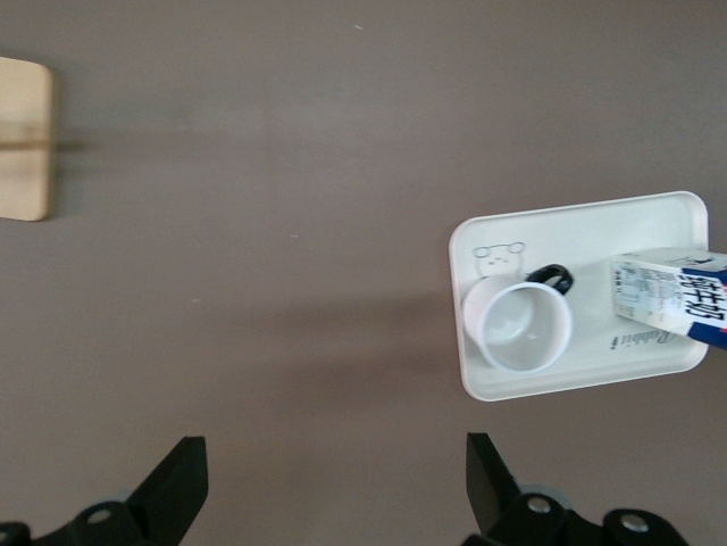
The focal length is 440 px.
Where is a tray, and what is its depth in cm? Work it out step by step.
Position in the image: (592, 229)
Opposite edges: (572, 206), (595, 385)
Size in pixels = √((595 − 572)² + (385 − 206)²) = 180 px
Physical size ≈ 22.1 cm
Distance from the camera = focal length × physical size / size in pixels = 440 × 22.1 / 180 = 54.0 cm
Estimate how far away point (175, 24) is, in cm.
45.6
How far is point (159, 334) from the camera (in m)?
0.500
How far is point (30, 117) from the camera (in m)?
0.448
